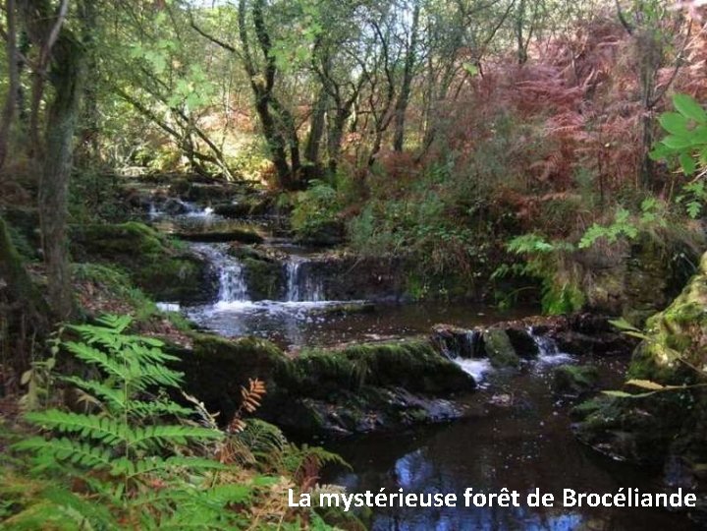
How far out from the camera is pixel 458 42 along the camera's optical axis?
1411 cm

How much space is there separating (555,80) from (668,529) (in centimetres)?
1052

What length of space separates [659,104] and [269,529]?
33.4ft

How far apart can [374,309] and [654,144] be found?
981 centimetres

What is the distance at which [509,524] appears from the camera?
4836 millimetres

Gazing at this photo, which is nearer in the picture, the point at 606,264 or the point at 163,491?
the point at 163,491

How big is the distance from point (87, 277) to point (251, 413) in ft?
8.74

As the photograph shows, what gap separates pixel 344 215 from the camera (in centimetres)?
1412

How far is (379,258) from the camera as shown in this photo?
11.9 m

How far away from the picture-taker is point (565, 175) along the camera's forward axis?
37.4ft

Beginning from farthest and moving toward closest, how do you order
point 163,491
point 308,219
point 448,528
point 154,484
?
point 308,219, point 448,528, point 154,484, point 163,491

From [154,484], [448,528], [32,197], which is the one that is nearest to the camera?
[154,484]

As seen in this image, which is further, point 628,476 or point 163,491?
point 628,476

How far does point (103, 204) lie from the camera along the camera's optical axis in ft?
39.6

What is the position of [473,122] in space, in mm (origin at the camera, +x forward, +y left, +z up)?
(12914, -2570, 3052)

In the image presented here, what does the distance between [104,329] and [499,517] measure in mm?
3942

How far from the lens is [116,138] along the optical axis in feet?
46.6

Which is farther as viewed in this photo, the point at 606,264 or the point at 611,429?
the point at 606,264

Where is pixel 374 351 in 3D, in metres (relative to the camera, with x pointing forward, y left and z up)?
(7.31, -0.26, -1.04)

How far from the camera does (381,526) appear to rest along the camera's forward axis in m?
4.70

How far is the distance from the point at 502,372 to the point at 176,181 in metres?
14.4

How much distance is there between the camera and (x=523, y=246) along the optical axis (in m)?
10.3

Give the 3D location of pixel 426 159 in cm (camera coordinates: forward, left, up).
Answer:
(1389, -168, 243)
